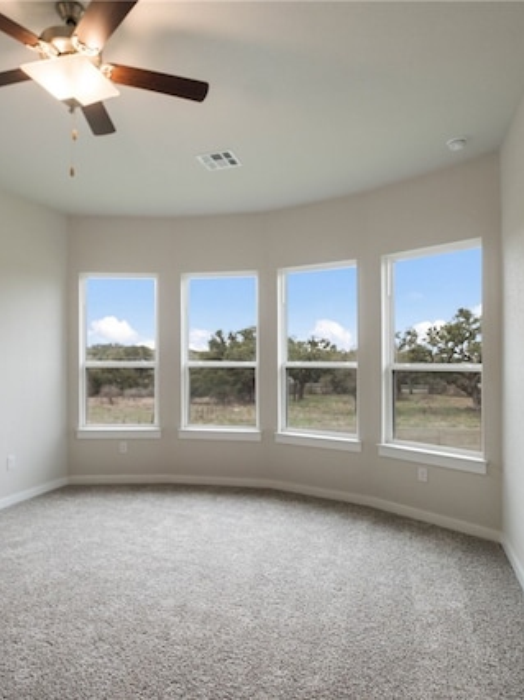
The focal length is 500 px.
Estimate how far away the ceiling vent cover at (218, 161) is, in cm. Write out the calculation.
Edges: (200, 163), (237, 158)
Physical size ≈ 27.5 cm
Apparent size = √((237 - 200)² + (163 - 158)²) = 37 px
Depth = focal length · physical size / apparent size = 500 · 27.5 / 37 = 371.6 cm
